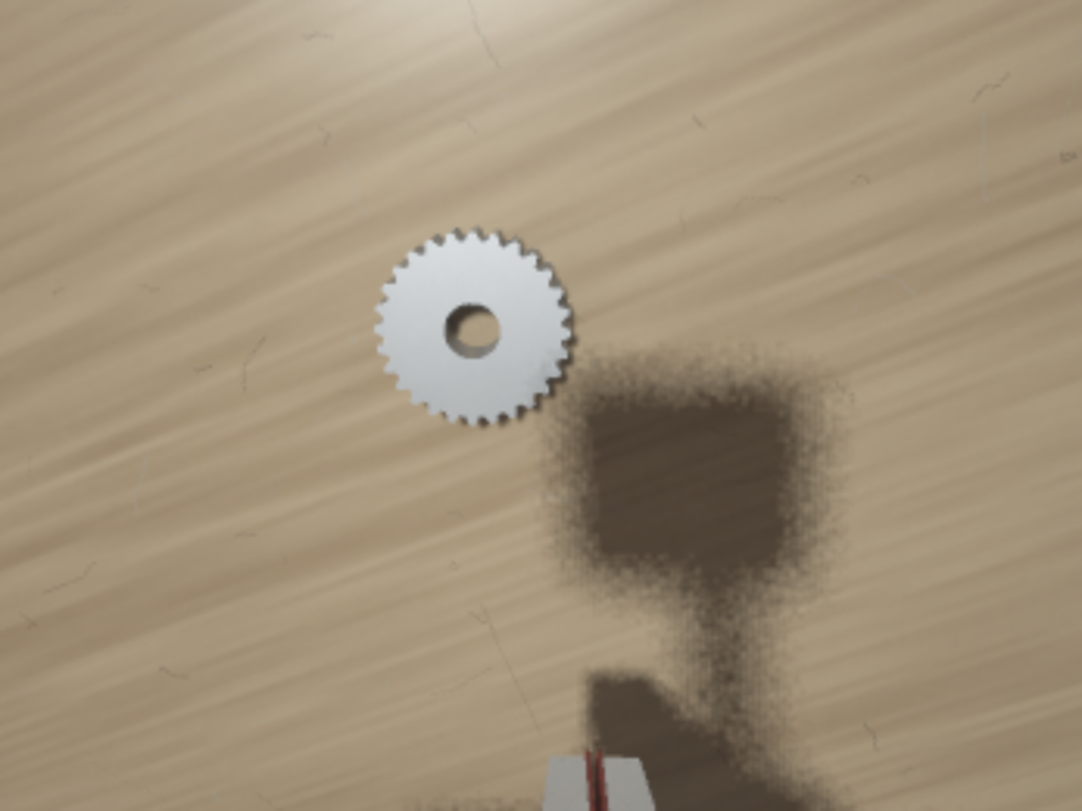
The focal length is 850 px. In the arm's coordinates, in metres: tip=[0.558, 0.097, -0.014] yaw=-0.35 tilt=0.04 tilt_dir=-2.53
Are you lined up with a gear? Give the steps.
Gear: at (453, 360)
Spot straight below the gripper: (582, 597)
Gap right in the picture ≈ -0.028 m
Gap up in the picture ≈ 0.058 m
Picture right, in the arm's axes = (cos(yaw), sin(yaw)) = (cos(-0.35), sin(-0.35)) = (0.939, -0.343)
Picture up, in the arm's axes = (-sin(yaw), cos(yaw)) = (0.343, 0.939)
Move = gap right × picture right + gap up × picture up = -0.028 × (0.939, -0.343) + 0.058 × (0.343, 0.939) = (-0.006, 0.064) m
Target = tip + move = (0.558, 0.097) + (-0.006, 0.064) = (0.552, 0.161) m
Distance to move = √((-0.006)² + 0.064²) = 0.064 m
Lined up (within 0.02 m)? 0.064 ≥ 0.02, so no
